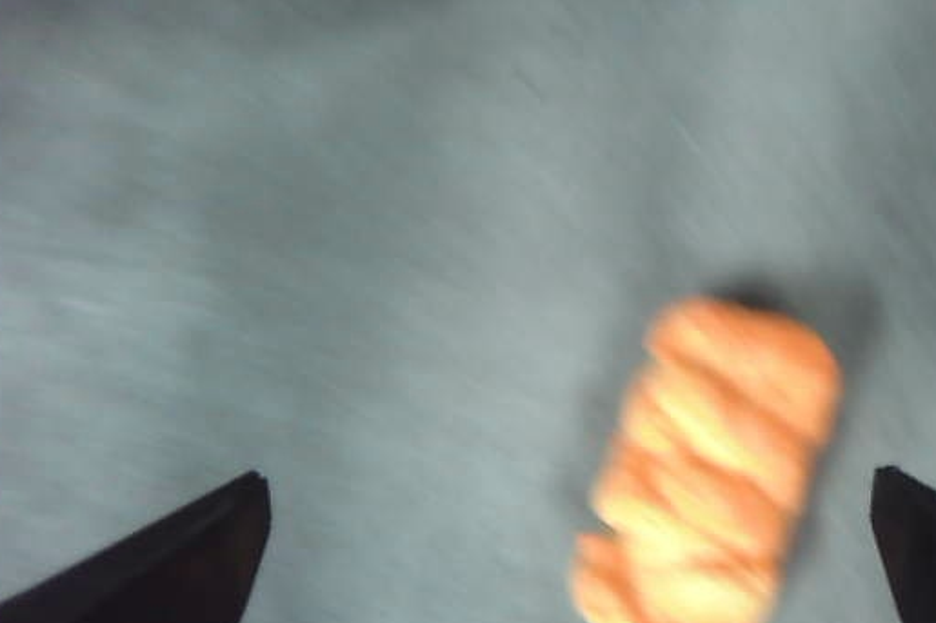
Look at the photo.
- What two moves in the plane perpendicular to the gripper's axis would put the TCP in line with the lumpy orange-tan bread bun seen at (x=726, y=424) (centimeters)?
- 4.5 centimeters right and 4.9 centimeters down
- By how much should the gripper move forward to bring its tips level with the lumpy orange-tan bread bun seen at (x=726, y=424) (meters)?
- about 0.106 meters
